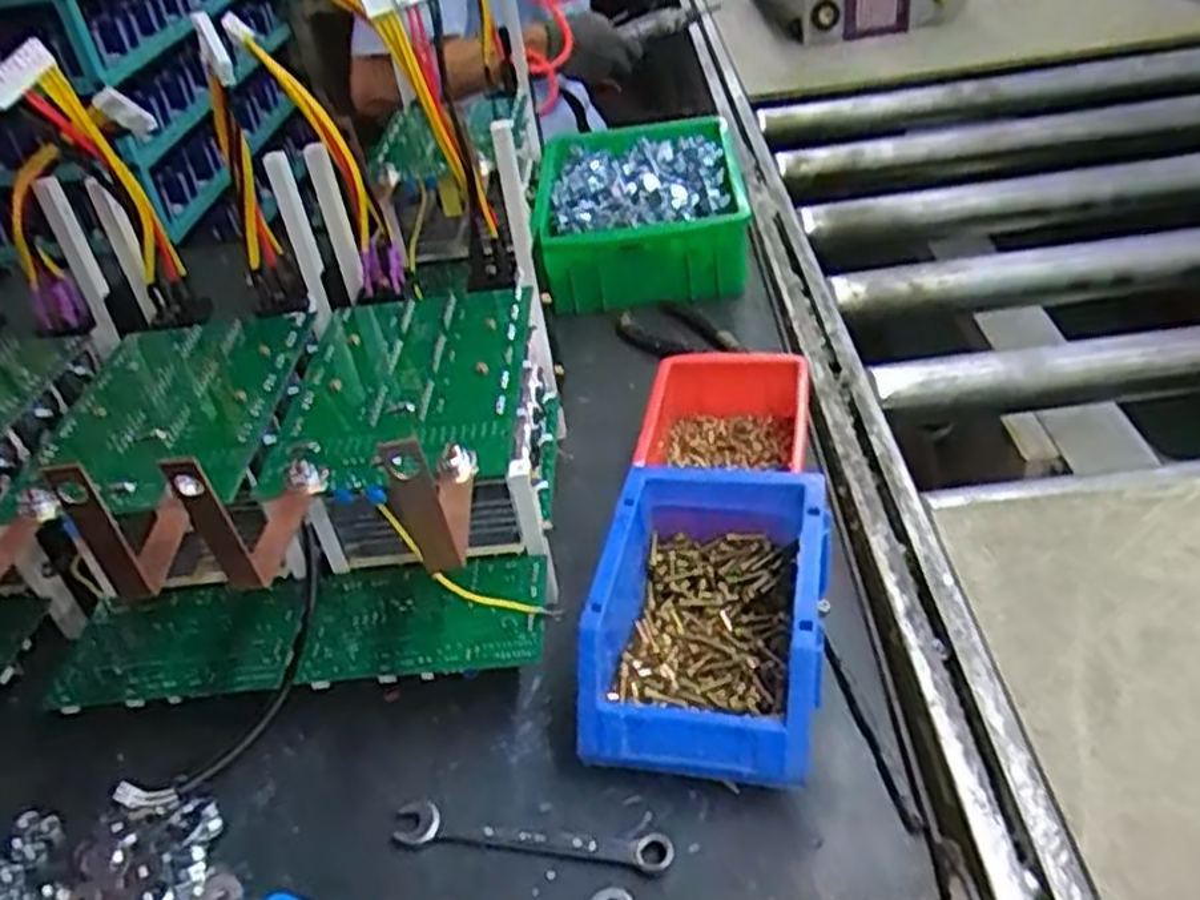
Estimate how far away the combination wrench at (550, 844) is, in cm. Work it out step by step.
Opposite edges: (397, 821), (674, 853)
True span parallel to the image plane ≈ 12.7 cm
Span in the image = √((674 − 397)² + (853 − 821)²) = 279 px
Focal length ≈ 970 px
Depth = focal length × true span / span in the image = 970 × 12.7 / 279 = 44.2 cm
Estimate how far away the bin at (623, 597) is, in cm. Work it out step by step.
Opposite edges: (702, 468), (702, 778)
True span parallel to the image plane ≈ 15.5 cm
Span in the image = 778 − 468 = 310 px
Depth = focal length × true span / span in the image = 970 × 15.5 / 310 = 48.5 cm
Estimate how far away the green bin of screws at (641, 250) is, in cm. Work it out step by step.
Opposite edges: (531, 217), (751, 217)
True span parallel to the image plane ≈ 19.8 cm
Span in the image = 751 − 531 = 220 px
Depth = focal length × true span / span in the image = 970 × 19.8 / 220 = 87.3 cm
